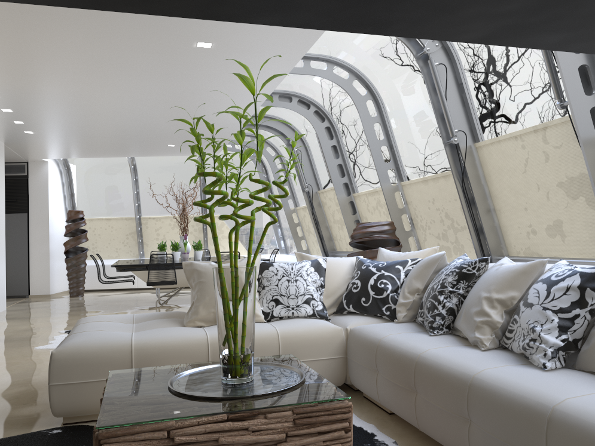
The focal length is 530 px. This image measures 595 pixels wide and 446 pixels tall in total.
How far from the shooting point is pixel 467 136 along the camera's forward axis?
5.04 meters

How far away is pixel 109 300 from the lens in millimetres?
10304

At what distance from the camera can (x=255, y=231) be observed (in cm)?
1284

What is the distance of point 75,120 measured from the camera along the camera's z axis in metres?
7.72

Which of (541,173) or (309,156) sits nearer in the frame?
(541,173)

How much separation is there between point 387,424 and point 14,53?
4661 millimetres

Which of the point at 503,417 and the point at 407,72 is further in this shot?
the point at 407,72

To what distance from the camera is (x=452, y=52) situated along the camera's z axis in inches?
195

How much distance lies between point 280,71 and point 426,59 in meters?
1.61

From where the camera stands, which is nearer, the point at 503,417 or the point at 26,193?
the point at 503,417

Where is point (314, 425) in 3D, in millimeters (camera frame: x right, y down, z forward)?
(67, 786, 2055)

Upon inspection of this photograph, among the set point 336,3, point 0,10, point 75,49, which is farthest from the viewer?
point 75,49

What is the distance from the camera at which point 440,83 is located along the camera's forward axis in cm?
492

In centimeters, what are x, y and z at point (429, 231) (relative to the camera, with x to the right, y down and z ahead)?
(156, 11, 631)

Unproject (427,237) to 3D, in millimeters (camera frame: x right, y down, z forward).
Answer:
(1563, 180, 6395)

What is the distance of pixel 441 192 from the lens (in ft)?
19.0

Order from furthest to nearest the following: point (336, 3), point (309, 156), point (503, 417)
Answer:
point (309, 156) → point (503, 417) → point (336, 3)

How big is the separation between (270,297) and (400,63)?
325cm

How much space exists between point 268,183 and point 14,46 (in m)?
3.67

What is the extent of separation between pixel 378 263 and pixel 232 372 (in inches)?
75.0

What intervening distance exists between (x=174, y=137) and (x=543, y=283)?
303 inches

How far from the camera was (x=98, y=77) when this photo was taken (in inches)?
229

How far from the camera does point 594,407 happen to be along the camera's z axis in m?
1.75
